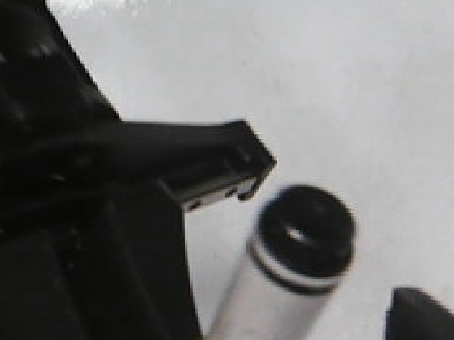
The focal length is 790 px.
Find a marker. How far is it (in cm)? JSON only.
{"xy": [297, 258], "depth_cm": 11.2}
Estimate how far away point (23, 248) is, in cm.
16.3
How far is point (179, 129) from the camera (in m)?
0.208
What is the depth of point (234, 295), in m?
0.126
